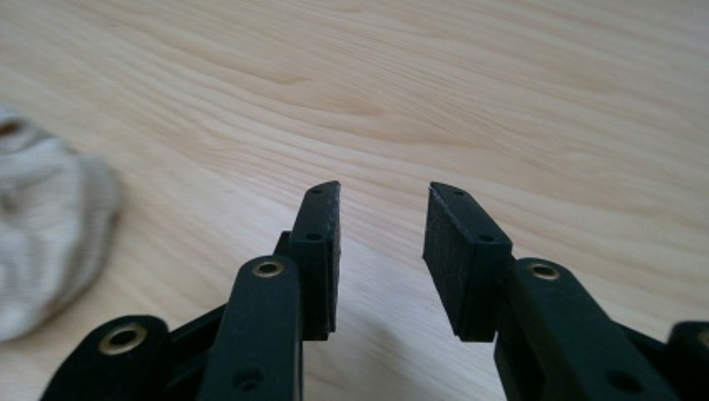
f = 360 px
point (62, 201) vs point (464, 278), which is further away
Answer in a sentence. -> Between point (62, 201) and point (464, 278), the object deeper in the scene is point (62, 201).
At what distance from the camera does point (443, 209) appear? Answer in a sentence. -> Looking through the camera, point (443, 209) is about 8.8 centimeters away.
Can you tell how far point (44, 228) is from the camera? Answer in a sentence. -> The depth of point (44, 228) is 12.7 centimeters.
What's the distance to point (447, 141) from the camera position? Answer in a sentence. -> Point (447, 141) appears at a camera distance of 19.1 centimeters.
